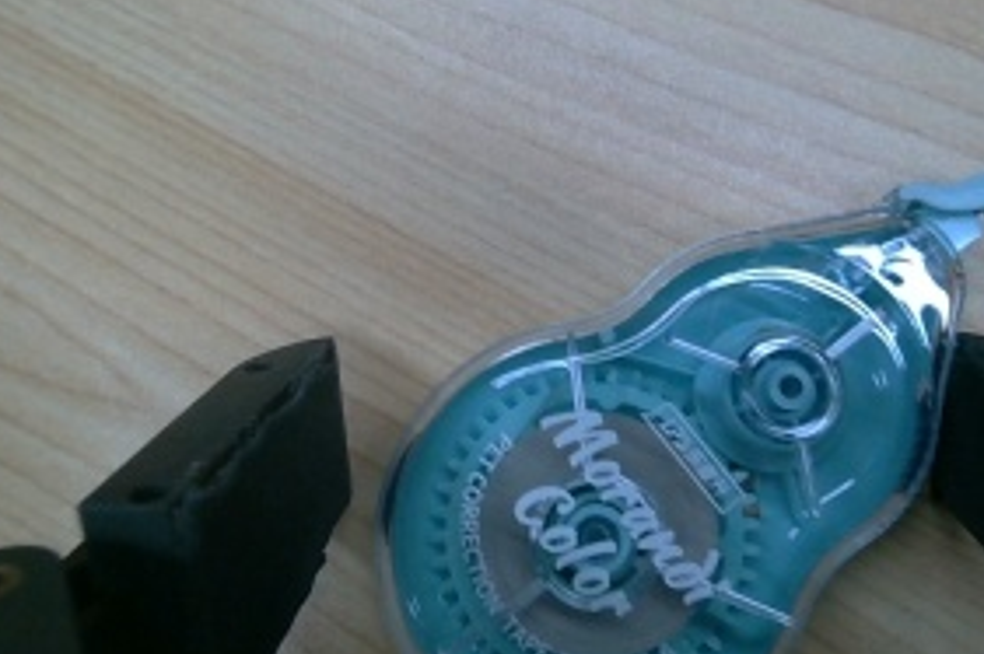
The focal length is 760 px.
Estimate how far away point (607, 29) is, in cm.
11.2
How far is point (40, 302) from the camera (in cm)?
10.4
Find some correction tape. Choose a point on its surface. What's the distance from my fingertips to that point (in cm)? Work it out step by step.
Where the fingertips would meet: pixel (636, 365), depth ≈ 11.2 cm
Correction tape: pixel (667, 452), depth ≈ 8.7 cm
Forward = object depth - fingertip depth = 8.7 - 11.2 = -2.5 cm
Right of the fingertips ≈ 0.1 cm
Down from the fingertips ≈ 0.9 cm
Distance = sqrt(forward^2 + right^2 + down^2) = sqrt((-2.5)^2 + 0.1^2 + 0.9^2) = 2.7 cm
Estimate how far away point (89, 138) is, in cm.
10.9
